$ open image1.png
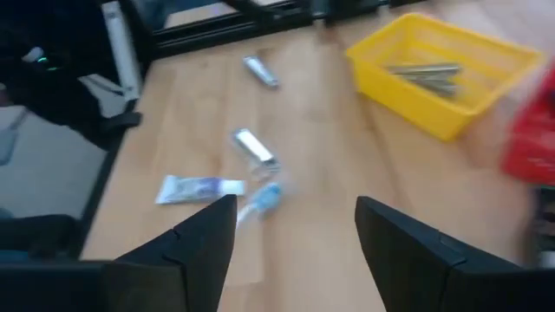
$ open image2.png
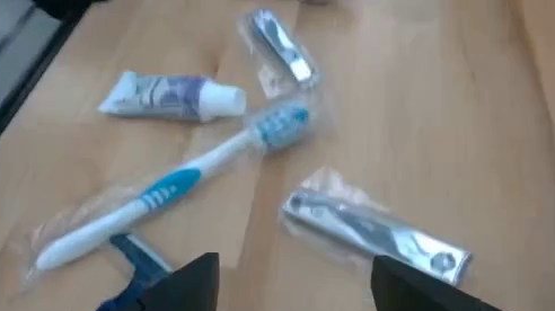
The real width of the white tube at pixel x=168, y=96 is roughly 0.025 meters.
